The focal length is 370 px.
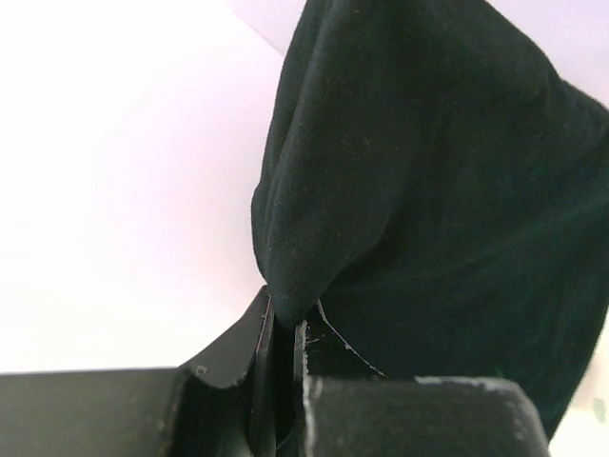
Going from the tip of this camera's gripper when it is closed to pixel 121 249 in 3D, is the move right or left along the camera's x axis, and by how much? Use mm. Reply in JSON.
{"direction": "left", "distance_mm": 183}

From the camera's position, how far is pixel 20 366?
34.7cm

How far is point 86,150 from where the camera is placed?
1.094ft

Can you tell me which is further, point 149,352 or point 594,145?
point 149,352

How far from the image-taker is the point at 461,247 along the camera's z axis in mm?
197

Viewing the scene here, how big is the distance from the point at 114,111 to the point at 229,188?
0.445 feet

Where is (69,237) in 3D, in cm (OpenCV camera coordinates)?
(-22.5, 0.6, 34.3)

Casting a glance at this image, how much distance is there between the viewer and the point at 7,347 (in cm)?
33.7

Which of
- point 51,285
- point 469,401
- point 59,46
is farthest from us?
point 51,285

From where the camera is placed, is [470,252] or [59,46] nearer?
[470,252]

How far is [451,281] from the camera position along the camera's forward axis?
20.0 cm

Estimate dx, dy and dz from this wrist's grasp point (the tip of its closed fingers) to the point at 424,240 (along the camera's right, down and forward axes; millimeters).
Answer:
(66, -20, 41)

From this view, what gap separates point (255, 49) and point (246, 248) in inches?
8.75

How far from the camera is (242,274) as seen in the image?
45.4 centimetres

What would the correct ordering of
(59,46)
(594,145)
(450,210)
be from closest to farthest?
1. (450,210)
2. (594,145)
3. (59,46)

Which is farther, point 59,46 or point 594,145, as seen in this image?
point 59,46

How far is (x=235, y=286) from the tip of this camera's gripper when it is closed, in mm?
318

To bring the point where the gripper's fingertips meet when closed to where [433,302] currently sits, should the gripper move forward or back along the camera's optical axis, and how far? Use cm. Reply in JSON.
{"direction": "forward", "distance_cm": 5.0}

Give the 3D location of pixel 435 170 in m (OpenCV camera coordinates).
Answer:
(0.065, -0.031, 0.192)

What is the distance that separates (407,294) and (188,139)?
0.947 ft

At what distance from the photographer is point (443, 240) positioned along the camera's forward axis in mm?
194

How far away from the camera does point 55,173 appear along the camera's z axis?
32.6 centimetres

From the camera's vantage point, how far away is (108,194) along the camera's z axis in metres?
0.35

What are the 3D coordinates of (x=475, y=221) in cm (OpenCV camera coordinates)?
(8.9, -0.6, 20.1)

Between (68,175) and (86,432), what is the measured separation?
0.37 meters

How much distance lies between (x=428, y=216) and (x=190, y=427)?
0.571 feet

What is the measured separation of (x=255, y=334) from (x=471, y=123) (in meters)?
0.16
